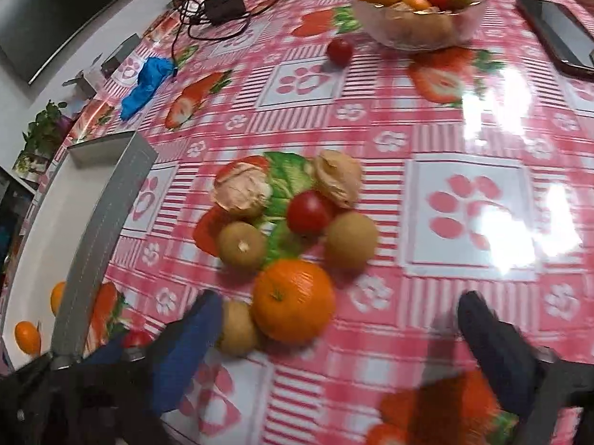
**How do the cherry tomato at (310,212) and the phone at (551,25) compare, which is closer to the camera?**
I'd say the cherry tomato.

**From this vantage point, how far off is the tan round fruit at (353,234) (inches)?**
About 5.0 in.

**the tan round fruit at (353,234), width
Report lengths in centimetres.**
Approximately 2.3 cm.

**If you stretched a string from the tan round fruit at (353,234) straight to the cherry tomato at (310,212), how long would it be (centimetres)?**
Close to 2.7 cm.

